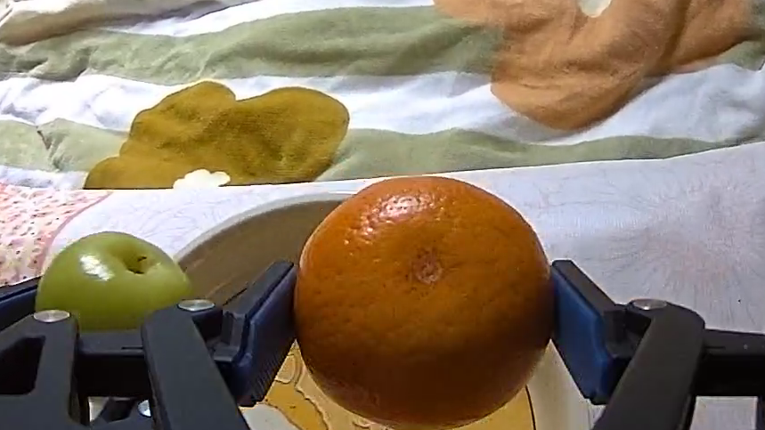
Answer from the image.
Would moving the orange at pixel <425, 282> leftward in the camera view bring it horizontally closer to the green apple at pixel <108, 278>?
[A] no
[B] yes
B
A puck slides from the green apple at pixel <108, 278> horizontally toward the left border of the image. Will it go over the image's central vertical line?
[A] no
[B] yes
A
Suppose the orange at pixel <425, 282> were placed in the green apple at pixel <108, 278>'s spot. Would it appear smaller in the camera image than it does now?
[A] no
[B] yes
B
First claim: the orange at pixel <425, 282> is not nearer the camera than the green apple at pixel <108, 278>. Second claim: the green apple at pixel <108, 278> is not nearer the camera than the orange at pixel <425, 282>. Which is mistaken, the first claim or the second claim?
[A] the second claim
[B] the first claim
B
